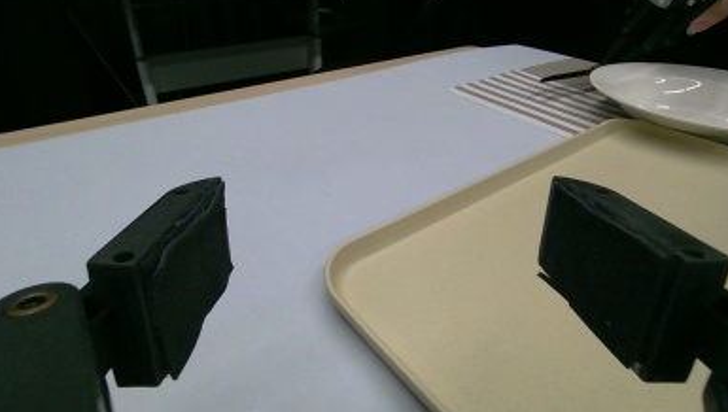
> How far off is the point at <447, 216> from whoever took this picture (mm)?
About 284 mm.
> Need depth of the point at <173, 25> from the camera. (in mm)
Approximately 1616 mm.
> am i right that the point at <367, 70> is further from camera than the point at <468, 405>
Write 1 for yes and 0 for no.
1
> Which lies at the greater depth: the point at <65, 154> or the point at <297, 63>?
That would be the point at <297, 63>.
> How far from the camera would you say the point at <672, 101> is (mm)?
It's about 472 mm away.
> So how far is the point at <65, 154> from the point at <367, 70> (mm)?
Somewhere around 378 mm.
